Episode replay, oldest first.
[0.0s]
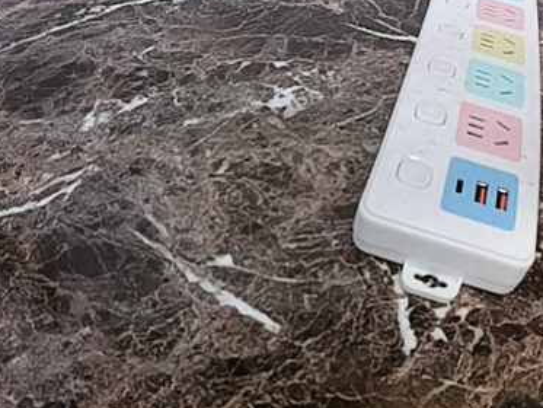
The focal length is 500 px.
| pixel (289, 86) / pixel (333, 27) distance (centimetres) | 7.5 |
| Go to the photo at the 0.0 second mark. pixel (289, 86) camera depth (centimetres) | 29.6 |
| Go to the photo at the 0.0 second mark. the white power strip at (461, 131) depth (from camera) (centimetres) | 22.9 |
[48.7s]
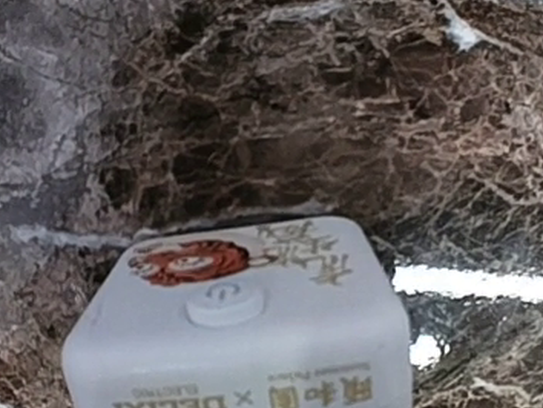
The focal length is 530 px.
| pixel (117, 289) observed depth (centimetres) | 9.5 |
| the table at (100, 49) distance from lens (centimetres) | 11.5 |
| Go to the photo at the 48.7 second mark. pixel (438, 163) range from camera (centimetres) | 12.4 |
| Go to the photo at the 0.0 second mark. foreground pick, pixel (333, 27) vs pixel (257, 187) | pixel (257, 187) |
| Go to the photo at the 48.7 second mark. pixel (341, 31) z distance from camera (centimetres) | 11.5 |
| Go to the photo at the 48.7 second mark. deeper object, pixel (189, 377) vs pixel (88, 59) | pixel (88, 59) |
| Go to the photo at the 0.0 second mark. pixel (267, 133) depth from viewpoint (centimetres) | 27.2 |
